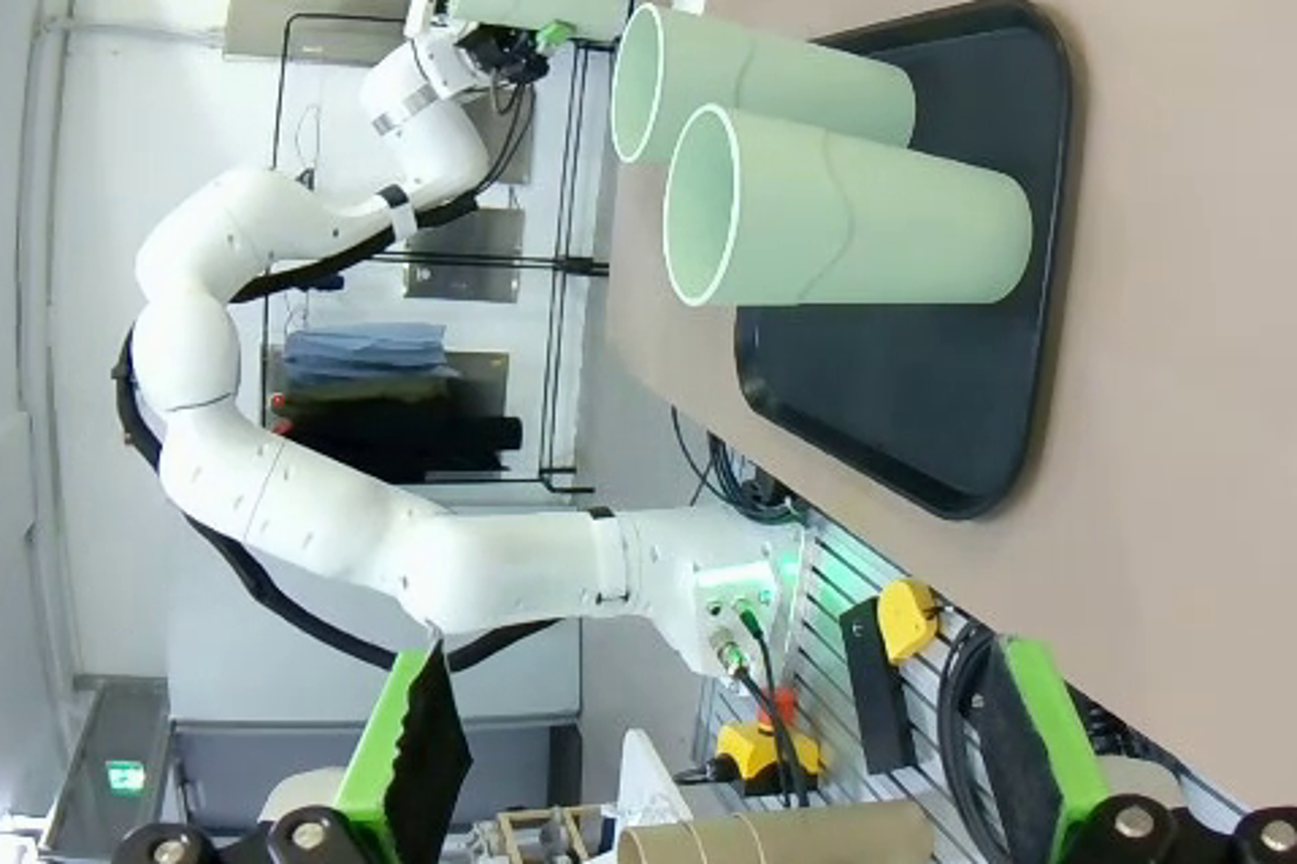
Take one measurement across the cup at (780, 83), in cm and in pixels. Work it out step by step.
Actual size ≈ 17.0 cm
Edges: (613, 83), (911, 83)
Apparent size = 911 − 613 = 298 px
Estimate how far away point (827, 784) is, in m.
0.904
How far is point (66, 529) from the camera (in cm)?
385.7
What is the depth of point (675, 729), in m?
3.457
